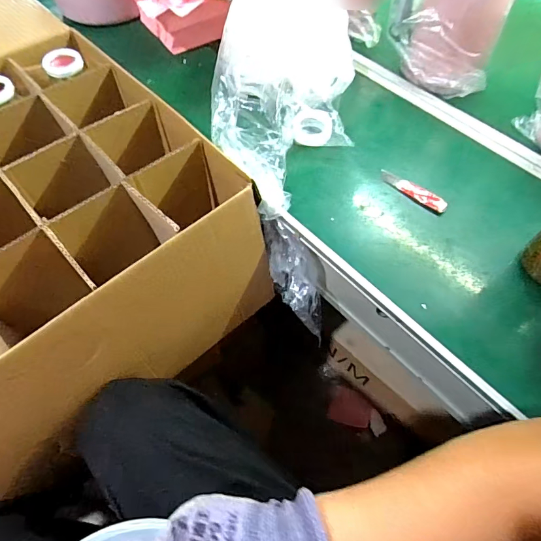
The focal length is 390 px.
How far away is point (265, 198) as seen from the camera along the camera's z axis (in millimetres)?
518

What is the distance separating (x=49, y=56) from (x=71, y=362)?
19.32 inches

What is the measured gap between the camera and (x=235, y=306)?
584 millimetres

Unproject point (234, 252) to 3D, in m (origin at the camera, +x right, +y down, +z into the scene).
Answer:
(-0.048, -0.024, 0.514)

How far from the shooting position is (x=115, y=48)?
798 millimetres

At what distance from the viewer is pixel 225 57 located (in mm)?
610

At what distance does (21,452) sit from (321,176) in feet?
1.765

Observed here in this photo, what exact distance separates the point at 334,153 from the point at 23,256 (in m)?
0.459

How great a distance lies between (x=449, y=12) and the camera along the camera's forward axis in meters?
0.619

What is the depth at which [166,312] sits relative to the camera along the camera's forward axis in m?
0.487

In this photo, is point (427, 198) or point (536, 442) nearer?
point (536, 442)

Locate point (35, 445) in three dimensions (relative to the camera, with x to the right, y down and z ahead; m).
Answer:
(-0.284, 0.211, 0.466)

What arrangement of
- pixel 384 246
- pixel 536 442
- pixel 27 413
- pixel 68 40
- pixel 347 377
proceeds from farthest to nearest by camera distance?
pixel 347 377
pixel 68 40
pixel 384 246
pixel 27 413
pixel 536 442

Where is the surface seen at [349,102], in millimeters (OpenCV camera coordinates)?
(170, -361, 827)

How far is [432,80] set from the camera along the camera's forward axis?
669 mm

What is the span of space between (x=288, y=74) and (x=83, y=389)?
0.555 m

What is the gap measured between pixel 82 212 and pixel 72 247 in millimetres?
49

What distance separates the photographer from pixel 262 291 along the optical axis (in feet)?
1.979

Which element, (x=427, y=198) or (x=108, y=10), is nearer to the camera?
(x=427, y=198)

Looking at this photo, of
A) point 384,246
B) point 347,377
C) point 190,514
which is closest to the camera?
point 190,514

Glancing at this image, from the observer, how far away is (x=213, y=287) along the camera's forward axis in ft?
1.716

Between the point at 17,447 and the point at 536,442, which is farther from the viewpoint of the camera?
the point at 17,447

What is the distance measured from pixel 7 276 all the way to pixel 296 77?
1.677 feet
